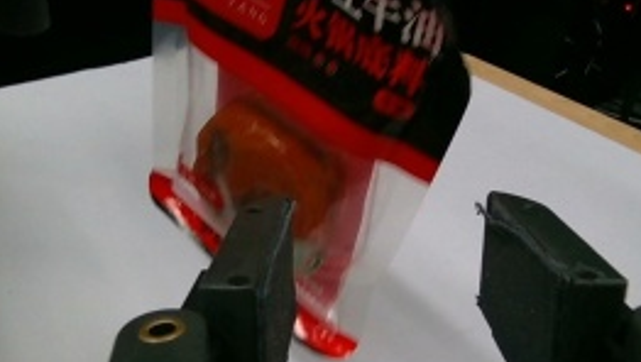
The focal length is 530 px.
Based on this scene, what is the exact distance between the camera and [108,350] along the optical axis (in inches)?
11.04

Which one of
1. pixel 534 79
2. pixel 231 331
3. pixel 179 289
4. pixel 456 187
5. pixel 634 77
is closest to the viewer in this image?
pixel 231 331

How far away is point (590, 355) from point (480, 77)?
21.05 inches

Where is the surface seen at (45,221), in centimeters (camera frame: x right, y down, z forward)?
(-18.6, 2.8, 36.6)

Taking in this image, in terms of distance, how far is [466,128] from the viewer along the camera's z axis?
18.37 inches

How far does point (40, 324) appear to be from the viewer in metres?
0.296

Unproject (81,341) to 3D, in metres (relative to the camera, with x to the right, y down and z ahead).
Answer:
(-0.128, 0.086, 0.286)

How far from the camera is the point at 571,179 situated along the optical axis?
401 millimetres

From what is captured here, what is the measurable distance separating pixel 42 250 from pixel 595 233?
364 millimetres

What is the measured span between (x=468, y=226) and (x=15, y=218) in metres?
0.309

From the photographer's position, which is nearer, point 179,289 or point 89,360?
point 89,360

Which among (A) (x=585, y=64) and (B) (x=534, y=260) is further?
(A) (x=585, y=64)

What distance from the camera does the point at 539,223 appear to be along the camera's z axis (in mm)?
90

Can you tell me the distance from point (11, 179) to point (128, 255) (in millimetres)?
137

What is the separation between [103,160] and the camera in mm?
425

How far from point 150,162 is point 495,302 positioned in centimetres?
36.7

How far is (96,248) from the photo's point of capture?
13.58 inches

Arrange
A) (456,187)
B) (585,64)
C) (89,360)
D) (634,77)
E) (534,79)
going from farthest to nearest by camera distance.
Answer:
(585,64) → (534,79) → (634,77) → (456,187) → (89,360)

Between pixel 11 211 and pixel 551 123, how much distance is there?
0.441 m

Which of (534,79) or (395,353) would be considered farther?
(534,79)

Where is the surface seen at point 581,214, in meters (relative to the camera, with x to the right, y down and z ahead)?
(0.186, 0.023, 0.369)

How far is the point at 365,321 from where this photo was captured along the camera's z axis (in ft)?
0.964

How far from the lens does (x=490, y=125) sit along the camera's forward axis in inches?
18.46
